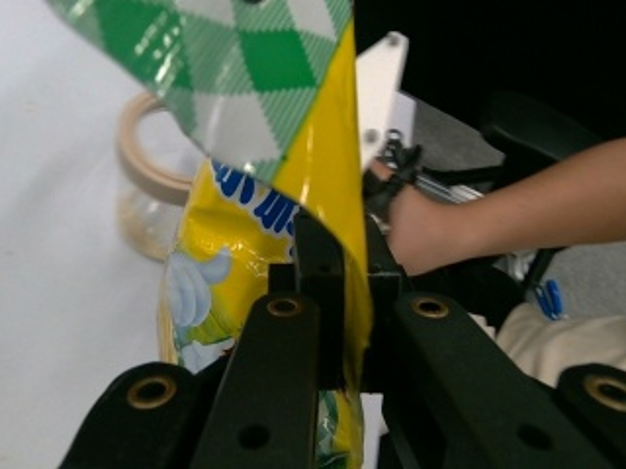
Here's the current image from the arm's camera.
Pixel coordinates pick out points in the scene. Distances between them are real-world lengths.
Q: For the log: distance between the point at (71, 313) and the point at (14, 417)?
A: Around 6.2 centimetres
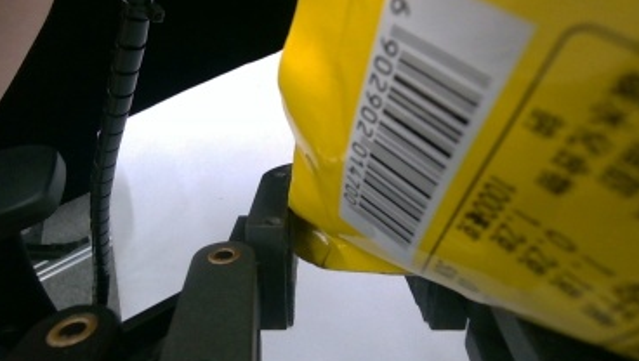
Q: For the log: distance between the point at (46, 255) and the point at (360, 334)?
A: Around 133.3 centimetres
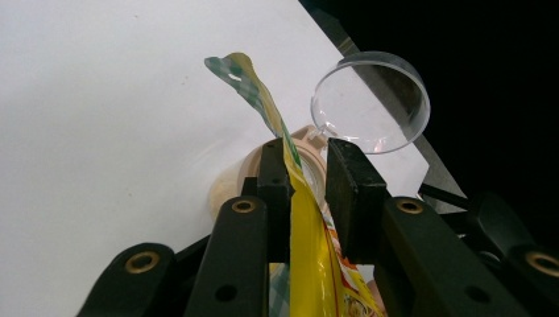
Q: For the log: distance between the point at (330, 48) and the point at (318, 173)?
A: Around 25.8 centimetres
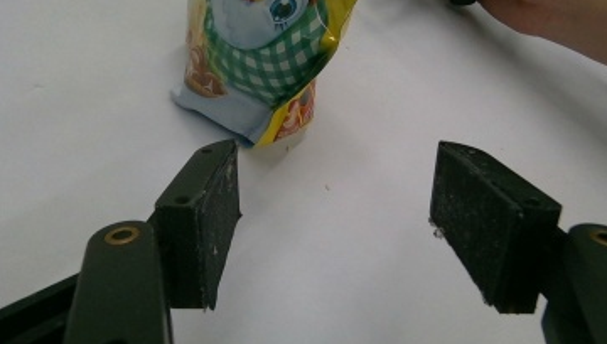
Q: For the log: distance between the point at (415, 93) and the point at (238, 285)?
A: Around 18.4 centimetres
